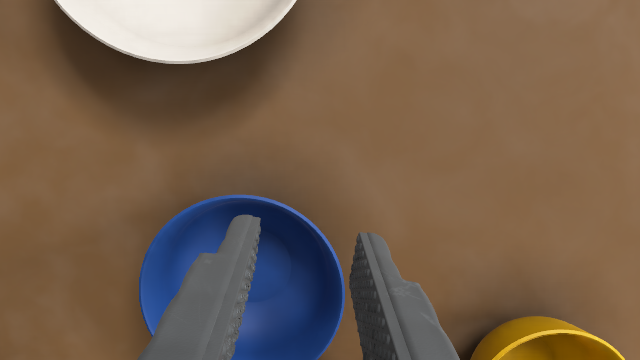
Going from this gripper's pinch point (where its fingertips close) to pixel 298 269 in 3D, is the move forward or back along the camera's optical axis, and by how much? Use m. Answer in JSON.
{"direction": "forward", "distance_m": 0.092}

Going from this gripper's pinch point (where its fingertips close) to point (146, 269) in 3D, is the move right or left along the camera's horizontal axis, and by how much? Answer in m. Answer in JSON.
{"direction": "left", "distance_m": 0.084}

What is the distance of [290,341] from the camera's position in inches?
11.31

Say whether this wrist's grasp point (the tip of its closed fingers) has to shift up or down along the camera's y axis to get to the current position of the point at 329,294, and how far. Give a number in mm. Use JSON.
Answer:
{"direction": "down", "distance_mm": 35}

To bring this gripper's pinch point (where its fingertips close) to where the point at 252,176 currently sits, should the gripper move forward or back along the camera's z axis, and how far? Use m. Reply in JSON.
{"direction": "forward", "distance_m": 0.091}

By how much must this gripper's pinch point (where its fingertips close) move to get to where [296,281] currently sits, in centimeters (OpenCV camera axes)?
(-0.8, 3.2, 9.3)

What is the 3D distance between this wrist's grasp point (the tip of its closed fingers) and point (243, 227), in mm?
33

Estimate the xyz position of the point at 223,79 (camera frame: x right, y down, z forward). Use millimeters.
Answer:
(-56, -59, 286)

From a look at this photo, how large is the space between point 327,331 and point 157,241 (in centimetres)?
10.2

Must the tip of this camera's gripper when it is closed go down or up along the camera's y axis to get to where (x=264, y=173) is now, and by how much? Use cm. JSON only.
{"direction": "up", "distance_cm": 3.4}

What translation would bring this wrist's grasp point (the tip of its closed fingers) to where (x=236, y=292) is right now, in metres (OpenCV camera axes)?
(-0.017, 0.001, -0.071)

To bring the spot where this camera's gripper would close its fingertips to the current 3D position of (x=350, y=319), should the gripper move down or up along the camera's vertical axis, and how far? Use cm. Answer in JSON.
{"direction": "down", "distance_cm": 5.9}

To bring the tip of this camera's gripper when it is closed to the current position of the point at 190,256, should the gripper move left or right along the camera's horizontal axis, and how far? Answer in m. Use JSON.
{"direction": "left", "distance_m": 0.071}

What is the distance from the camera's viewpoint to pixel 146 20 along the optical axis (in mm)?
264

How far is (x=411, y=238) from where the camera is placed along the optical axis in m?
0.30

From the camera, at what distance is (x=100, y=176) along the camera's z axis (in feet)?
0.97

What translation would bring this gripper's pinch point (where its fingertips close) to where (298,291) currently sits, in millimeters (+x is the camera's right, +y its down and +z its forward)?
(-7, 38, 92)

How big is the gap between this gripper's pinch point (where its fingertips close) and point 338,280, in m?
0.06

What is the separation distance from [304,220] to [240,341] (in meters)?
0.10

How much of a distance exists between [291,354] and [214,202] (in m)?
0.10
